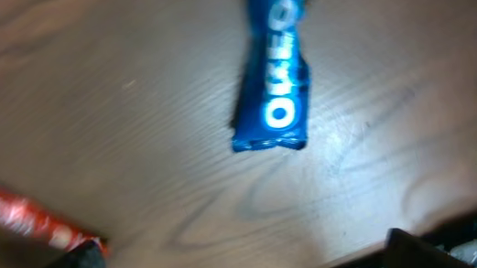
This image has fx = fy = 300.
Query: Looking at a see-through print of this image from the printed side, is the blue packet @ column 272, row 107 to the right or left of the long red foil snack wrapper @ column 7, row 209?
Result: Right.
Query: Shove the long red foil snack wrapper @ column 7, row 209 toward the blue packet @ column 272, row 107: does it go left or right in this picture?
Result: Right.
